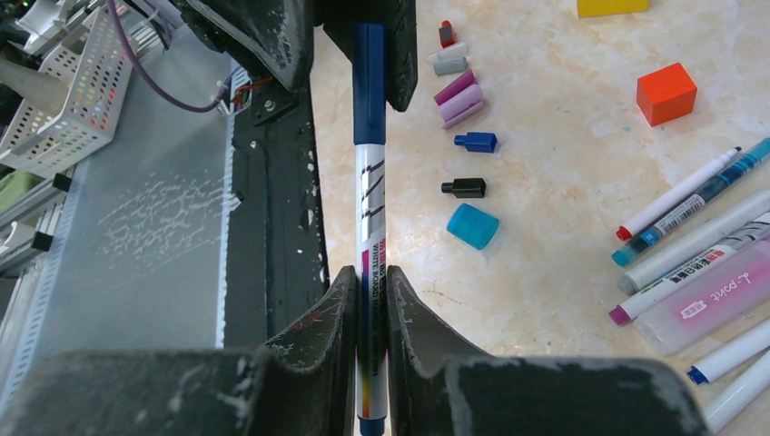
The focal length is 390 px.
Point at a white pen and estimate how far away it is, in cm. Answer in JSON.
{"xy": [688, 185], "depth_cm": 23.6}
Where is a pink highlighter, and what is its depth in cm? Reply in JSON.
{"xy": [731, 288], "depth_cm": 20.3}
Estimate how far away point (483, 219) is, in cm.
28.7
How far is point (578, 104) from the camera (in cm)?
30.0
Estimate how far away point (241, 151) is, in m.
0.479
